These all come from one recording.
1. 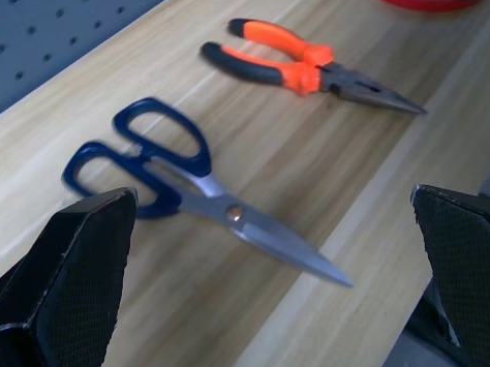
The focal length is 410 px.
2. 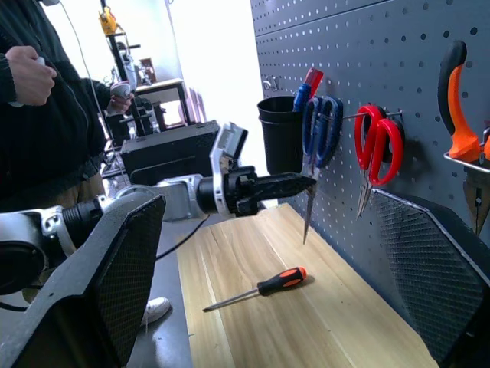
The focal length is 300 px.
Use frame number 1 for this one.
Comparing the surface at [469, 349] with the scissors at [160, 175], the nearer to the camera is the surface at [469, 349].
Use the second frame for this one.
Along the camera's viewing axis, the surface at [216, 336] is 440 millimetres out.
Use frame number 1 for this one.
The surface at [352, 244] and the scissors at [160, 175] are 119 millimetres apart.
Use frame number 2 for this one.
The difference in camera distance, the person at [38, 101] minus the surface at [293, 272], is 190 millimetres.
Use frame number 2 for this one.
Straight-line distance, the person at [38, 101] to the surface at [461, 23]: 786 millimetres.
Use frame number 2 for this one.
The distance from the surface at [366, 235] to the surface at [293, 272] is 132 millimetres.
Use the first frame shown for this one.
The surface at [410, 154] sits 256 millimetres from the camera.
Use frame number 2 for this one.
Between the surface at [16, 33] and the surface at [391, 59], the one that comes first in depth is the surface at [391, 59].
